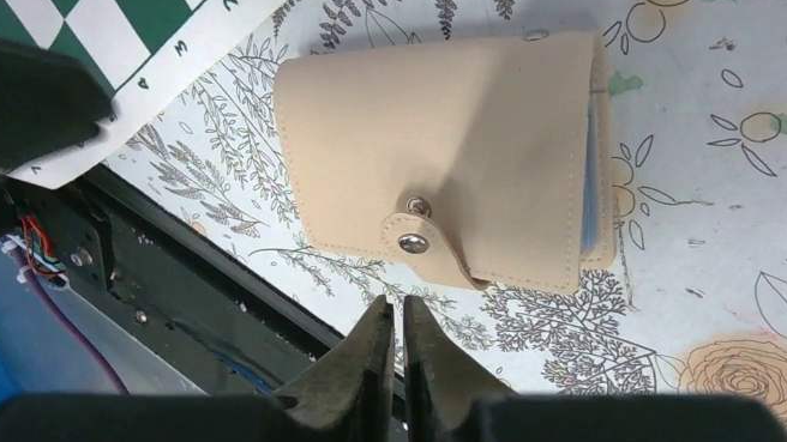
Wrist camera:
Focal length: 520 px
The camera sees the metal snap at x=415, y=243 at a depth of 16.9 centimeters.
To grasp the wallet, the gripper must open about 7.7 centimeters.
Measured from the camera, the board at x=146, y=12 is 20.9 centimeters away.
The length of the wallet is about 10.9 centimeters.
